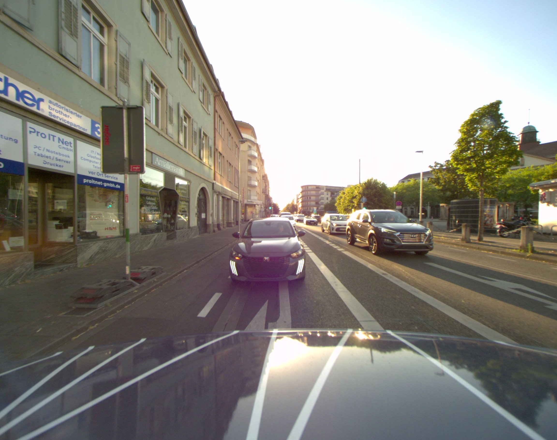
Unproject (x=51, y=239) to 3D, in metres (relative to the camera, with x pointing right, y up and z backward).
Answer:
(-5.83, -0.50, -5.57)

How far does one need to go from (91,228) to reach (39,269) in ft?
5.73

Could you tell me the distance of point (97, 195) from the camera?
6792mm

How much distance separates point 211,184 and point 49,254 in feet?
38.3

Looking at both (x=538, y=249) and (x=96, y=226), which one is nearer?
(x=96, y=226)

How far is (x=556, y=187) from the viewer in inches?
635

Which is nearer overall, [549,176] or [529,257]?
[529,257]

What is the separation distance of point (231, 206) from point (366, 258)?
58.2 feet

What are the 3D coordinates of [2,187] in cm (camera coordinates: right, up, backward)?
(-892, 104, -698)

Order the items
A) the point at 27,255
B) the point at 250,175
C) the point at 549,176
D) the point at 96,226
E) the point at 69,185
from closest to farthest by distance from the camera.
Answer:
the point at 27,255 → the point at 69,185 → the point at 96,226 → the point at 549,176 → the point at 250,175

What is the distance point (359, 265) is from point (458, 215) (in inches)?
652

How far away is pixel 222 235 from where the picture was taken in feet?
53.7

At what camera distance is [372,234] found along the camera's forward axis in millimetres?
8065

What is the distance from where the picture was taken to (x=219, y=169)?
19.3 m

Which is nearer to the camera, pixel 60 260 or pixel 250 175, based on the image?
pixel 60 260

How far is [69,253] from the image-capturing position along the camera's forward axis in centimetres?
531

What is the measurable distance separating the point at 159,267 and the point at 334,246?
788 centimetres

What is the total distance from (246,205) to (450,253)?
38.7 m

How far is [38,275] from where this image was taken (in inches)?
194

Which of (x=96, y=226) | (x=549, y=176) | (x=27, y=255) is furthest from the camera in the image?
(x=549, y=176)

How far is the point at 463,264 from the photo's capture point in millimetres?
7395

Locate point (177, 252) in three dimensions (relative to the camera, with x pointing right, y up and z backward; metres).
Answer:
(-4.07, -1.30, -8.79)

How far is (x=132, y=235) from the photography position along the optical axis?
763 cm
